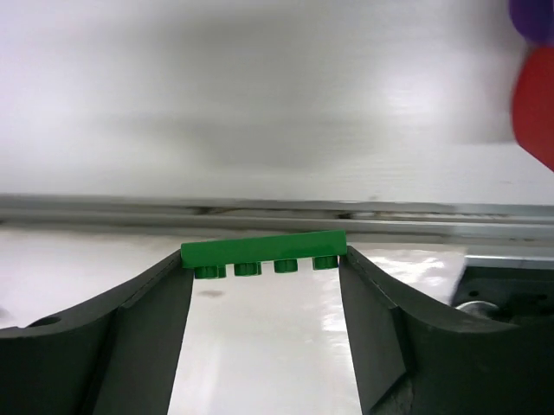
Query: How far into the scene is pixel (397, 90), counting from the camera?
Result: roughly 0.155 m
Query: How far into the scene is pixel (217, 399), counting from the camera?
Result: roughly 0.380 m
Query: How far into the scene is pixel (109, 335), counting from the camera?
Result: roughly 0.075 m
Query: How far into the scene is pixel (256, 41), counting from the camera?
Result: roughly 0.149 m
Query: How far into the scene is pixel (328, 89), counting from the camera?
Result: roughly 0.159 m
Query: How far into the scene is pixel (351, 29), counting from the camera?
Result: roughly 0.142 m
